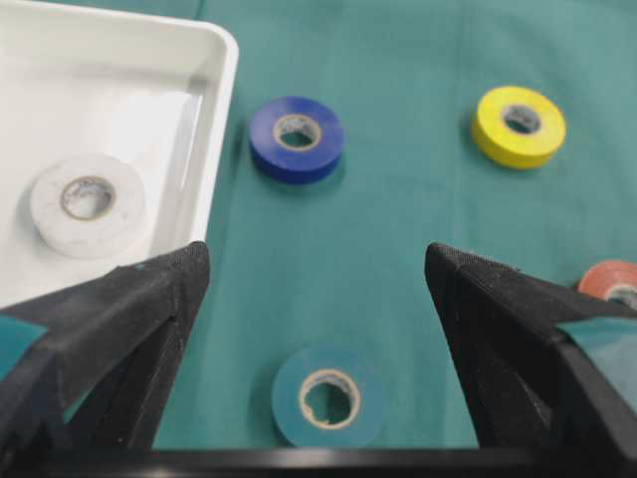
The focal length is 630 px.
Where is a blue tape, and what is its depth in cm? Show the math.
Position in the image: (295, 164)
Endpoints: (250, 140), (343, 140)
Size in the image = 343 - 250 = 93 px
True size ≈ 7.3 cm
Distance = focal length · true size / size in the image = 630 · 7.3 / 93 = 49.5 cm
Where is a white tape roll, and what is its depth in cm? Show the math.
Position in the image: (87, 199)
Endpoints: (32, 214), (144, 199)
Size in the image = √((144 - 32)² + (214 - 199)²) = 113 px
True size ≈ 7.4 cm
Distance = focal length · true size / size in the image = 630 · 7.4 / 113 = 41.3 cm
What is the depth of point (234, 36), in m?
0.56
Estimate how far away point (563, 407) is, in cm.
9.0
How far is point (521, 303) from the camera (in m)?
0.11
